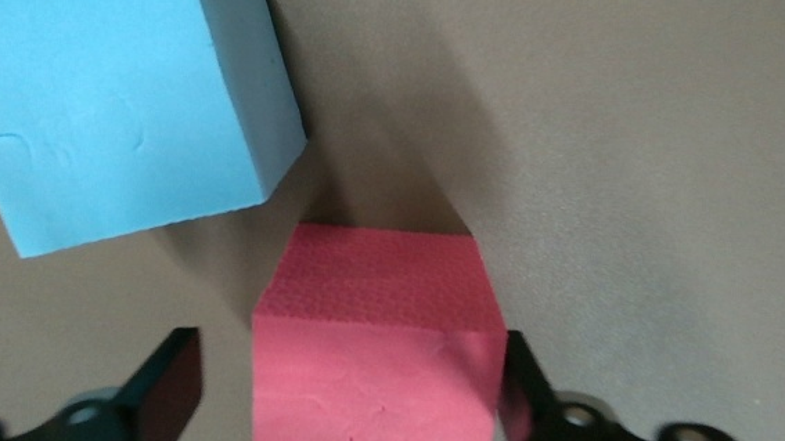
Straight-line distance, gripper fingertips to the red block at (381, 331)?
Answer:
The fingertips are 4.7 cm from the red block at (381, 331).
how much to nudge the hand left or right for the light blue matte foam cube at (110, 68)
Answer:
I'd say 4.5 cm to the left.
